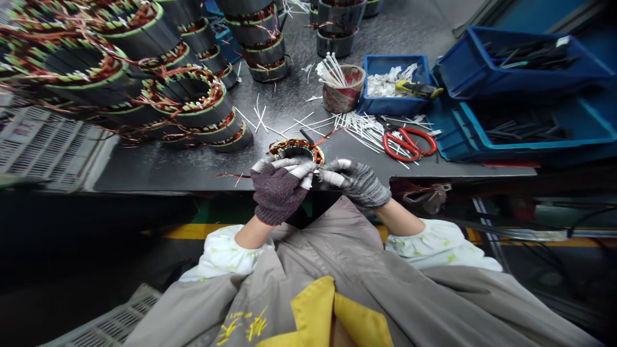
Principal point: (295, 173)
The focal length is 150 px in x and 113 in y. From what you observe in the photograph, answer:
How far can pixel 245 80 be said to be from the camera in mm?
485

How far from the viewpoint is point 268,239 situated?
33.2 centimetres

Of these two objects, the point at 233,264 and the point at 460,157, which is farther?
the point at 460,157

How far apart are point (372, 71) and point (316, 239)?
0.601 metres

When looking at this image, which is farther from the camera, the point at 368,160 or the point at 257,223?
the point at 368,160

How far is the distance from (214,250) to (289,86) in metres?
0.570

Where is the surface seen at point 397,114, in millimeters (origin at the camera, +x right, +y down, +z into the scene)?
(262, -200, 392)

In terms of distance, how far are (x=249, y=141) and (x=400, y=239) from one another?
0.425m

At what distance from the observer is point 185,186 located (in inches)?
14.41

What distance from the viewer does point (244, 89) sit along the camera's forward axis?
47.0 cm

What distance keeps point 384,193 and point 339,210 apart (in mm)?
280

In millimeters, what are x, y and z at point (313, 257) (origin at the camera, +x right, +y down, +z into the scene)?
(32, 196, 269)

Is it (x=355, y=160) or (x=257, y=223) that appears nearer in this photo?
(x=257, y=223)

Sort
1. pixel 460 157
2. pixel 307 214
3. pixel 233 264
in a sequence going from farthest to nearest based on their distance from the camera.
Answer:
1. pixel 307 214
2. pixel 460 157
3. pixel 233 264

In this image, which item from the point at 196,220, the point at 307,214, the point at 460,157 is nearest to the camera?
the point at 460,157

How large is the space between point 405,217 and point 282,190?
0.724ft

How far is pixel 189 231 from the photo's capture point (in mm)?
1064

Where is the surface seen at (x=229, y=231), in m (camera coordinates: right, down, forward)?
(-0.135, 0.156, 0.314)

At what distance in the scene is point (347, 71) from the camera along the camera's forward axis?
350 mm

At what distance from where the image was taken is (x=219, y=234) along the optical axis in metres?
0.299

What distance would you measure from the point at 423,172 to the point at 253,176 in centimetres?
36.3

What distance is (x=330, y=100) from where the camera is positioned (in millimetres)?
365

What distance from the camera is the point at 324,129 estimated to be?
1.299 ft
